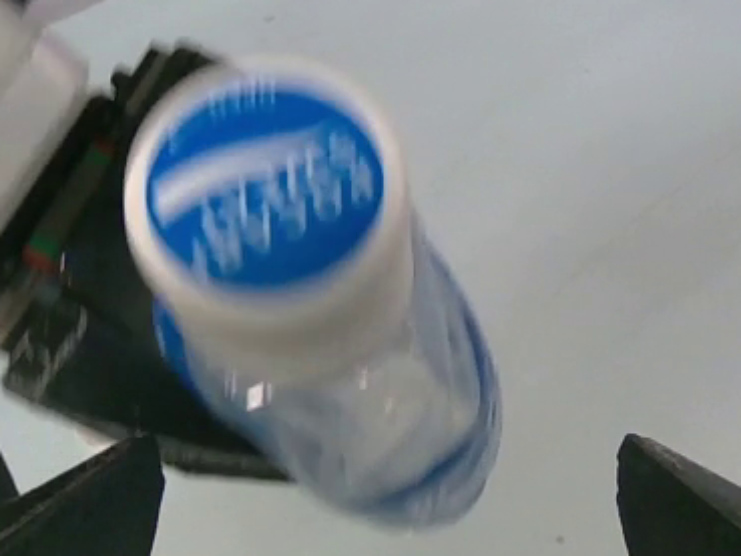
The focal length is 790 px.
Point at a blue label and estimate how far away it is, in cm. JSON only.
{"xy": [266, 185], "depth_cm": 7.7}
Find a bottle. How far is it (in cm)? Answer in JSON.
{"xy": [314, 318], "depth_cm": 8.2}
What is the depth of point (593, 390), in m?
0.48
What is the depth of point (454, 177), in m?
0.56
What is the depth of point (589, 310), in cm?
51.0
